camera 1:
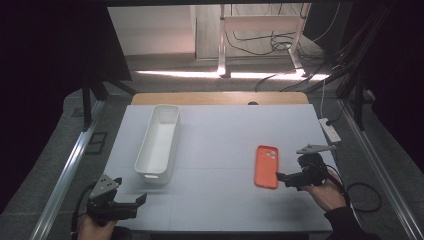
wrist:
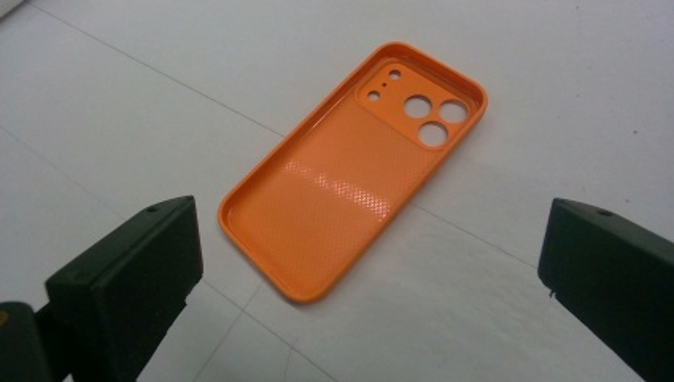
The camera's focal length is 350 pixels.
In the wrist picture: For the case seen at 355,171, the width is 77 mm.
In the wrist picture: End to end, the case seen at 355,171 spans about 156 mm.
